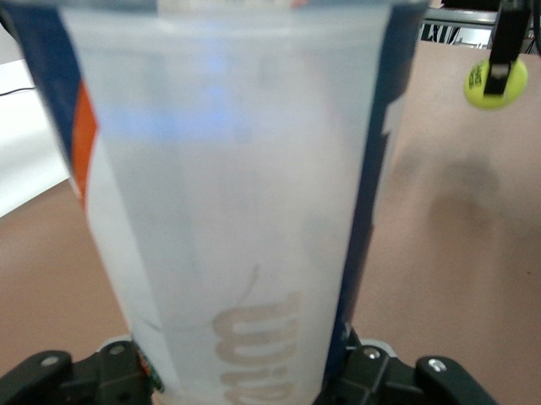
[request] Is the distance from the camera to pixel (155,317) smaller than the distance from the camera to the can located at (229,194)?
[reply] no
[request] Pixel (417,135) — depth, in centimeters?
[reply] 55.1 centimeters
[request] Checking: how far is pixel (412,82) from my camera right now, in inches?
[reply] 29.5 inches
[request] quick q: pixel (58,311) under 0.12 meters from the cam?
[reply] no
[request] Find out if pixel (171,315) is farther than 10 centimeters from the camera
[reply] no
